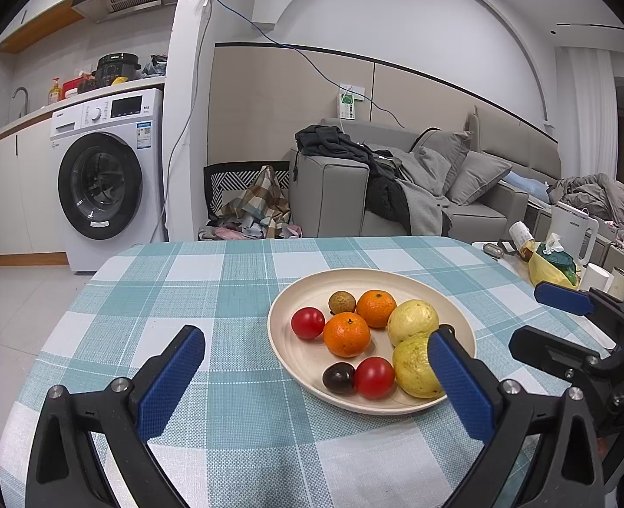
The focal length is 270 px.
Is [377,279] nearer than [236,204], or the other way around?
[377,279]

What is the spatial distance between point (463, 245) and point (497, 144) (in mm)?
1782

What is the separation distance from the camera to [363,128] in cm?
142.8

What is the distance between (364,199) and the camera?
970 millimetres

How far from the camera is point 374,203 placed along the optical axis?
0.986 m

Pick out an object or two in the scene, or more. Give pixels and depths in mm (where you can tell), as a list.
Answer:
- kettle (572, 234)
- washing machine (106, 182): 982 mm
- yellow bag (549, 267)
- cream plate (305, 291): 290 mm
- table (157, 308): 257 mm
- grey sofa (473, 217): 1118 mm

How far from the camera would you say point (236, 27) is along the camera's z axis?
1.069 meters

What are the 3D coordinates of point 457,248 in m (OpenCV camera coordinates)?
(0.286, -0.010, 0.471)

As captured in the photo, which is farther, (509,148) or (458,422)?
(509,148)

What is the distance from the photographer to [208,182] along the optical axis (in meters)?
1.366

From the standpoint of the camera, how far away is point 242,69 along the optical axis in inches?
46.98

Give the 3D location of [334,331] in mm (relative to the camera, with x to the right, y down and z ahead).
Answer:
(18, 63, 211)

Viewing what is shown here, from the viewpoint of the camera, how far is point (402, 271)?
0.377m

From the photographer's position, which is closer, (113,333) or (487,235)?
(113,333)

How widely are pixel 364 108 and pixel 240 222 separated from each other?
1.012m

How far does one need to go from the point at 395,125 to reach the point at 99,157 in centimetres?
168.1

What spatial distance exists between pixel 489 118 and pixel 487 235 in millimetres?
1065

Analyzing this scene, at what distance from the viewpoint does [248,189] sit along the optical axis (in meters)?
1.432
